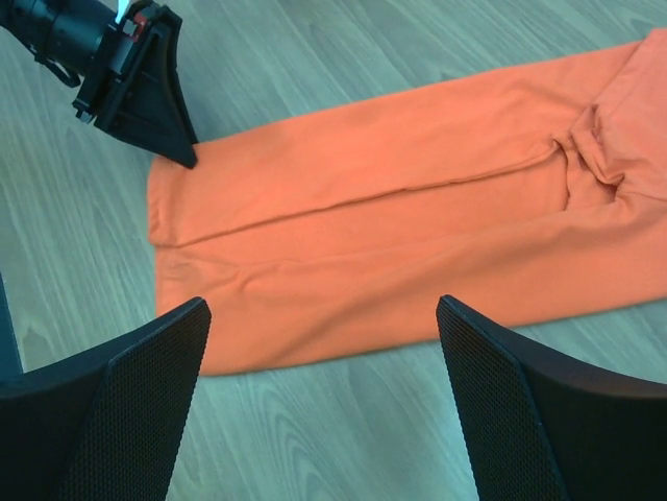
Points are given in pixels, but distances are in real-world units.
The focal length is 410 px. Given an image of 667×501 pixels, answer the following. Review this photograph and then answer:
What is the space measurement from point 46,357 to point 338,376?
258 mm

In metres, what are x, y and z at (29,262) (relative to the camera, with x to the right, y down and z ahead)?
(-0.294, 0.009, 0.391)

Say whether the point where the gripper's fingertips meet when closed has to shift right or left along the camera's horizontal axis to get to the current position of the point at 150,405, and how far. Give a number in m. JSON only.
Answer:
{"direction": "left", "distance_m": 0.042}

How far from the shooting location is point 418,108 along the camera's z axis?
1.222ft

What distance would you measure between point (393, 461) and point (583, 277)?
194 millimetres

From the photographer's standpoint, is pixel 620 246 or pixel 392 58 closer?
pixel 620 246

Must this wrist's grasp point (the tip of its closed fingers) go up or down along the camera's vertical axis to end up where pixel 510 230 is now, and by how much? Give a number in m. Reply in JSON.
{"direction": "up", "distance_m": 0.037}

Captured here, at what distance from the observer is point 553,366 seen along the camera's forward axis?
8.3cm

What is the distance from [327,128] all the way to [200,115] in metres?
0.14

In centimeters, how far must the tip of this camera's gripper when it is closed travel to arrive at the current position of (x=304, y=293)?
18.1

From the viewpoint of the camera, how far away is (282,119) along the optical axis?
1.304 ft

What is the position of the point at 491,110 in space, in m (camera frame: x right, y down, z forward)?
(0.139, -0.128, 0.366)

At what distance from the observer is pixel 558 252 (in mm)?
311

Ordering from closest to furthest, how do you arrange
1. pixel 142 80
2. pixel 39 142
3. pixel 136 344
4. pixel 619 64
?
1. pixel 136 344
2. pixel 142 80
3. pixel 619 64
4. pixel 39 142

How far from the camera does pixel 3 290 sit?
38.5 cm

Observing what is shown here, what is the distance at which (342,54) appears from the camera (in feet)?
1.35

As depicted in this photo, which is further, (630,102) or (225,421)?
(630,102)

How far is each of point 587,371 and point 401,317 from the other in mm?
223

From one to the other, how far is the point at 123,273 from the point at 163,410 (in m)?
0.30

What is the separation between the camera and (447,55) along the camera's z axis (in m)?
0.39

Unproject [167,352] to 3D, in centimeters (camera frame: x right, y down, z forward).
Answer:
(-4.7, 2.8, 11.5)

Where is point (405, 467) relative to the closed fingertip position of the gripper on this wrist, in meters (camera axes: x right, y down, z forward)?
(0.054, 0.130, 0.136)

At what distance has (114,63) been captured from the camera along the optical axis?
31.0cm

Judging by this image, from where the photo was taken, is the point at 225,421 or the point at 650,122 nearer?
the point at 225,421

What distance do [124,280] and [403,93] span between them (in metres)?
0.31

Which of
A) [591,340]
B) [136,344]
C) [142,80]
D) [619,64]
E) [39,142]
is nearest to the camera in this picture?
[136,344]

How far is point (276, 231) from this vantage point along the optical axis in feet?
1.16
